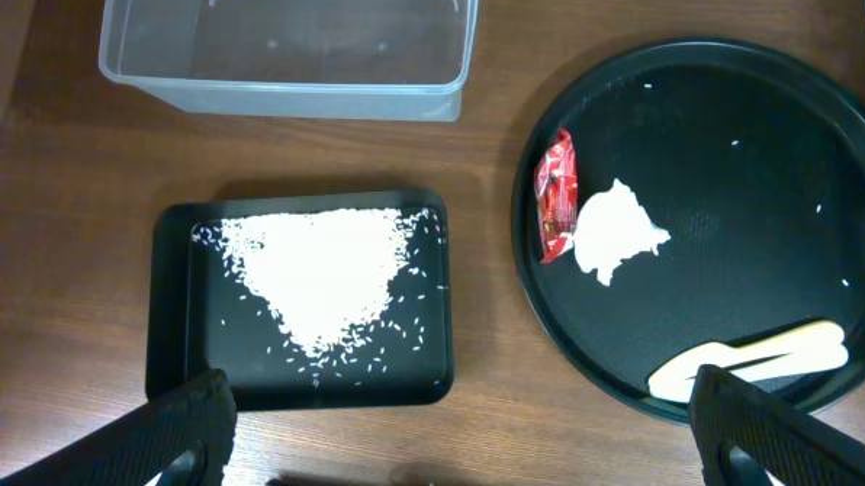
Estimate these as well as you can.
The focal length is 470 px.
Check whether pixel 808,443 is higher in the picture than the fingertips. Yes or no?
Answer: no
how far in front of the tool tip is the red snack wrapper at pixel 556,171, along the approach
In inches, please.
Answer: 13.0 inches
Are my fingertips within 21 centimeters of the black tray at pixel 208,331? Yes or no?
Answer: no
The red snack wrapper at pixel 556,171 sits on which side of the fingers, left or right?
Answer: right
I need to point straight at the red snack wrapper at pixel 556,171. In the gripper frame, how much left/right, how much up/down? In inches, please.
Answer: right by 3.2 inches; down by 2.8 inches
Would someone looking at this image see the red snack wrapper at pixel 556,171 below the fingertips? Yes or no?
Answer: no
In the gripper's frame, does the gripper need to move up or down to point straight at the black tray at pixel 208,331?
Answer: down
